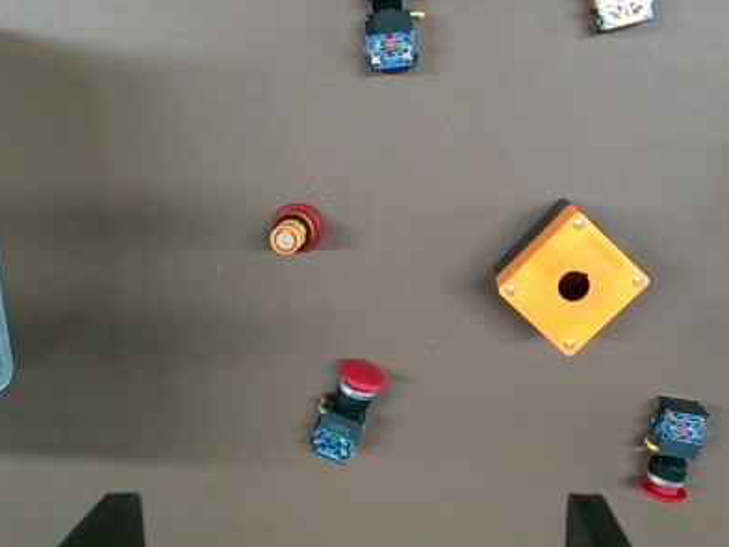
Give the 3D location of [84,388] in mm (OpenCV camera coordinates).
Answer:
(-234, 97, 619)

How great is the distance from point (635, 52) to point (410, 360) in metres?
0.29

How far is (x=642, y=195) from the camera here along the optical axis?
523mm

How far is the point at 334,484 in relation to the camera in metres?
0.62

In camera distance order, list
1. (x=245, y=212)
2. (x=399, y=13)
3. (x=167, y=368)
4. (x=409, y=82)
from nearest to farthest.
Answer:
(x=399, y=13), (x=409, y=82), (x=245, y=212), (x=167, y=368)

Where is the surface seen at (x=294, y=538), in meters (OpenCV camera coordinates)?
(-0.061, 0.233, 0.636)

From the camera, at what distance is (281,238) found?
518 millimetres

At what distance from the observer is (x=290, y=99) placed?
1.757 feet

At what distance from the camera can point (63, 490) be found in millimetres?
649

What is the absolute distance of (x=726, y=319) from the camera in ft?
1.77

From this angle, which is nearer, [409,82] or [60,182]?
[409,82]

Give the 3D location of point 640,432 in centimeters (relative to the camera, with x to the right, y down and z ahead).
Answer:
(22.7, 13.1, 57.3)

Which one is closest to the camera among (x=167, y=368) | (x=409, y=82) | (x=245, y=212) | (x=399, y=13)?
(x=399, y=13)

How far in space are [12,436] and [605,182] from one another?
53.9 cm

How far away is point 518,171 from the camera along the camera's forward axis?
0.53 m

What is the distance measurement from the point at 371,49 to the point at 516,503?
1.268 feet

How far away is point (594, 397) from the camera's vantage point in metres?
0.57

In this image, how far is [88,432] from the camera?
0.63m

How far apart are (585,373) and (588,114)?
20.4 cm

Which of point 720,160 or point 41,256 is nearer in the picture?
point 720,160

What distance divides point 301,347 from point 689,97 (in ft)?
1.15

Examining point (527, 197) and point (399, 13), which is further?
point (527, 197)

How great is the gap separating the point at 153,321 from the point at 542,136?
34.1cm
